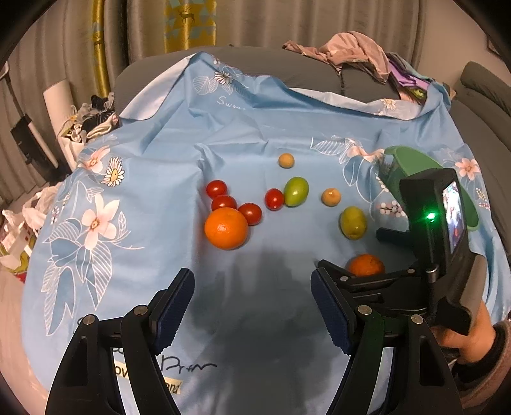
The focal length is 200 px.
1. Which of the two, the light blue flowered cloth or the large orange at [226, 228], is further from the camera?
the large orange
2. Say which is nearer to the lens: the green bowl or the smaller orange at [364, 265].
the smaller orange
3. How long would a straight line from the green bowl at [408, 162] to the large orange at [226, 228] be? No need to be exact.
36 centimeters
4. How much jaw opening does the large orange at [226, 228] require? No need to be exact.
5 centimeters
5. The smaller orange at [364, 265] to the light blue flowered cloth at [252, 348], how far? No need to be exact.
13 centimeters
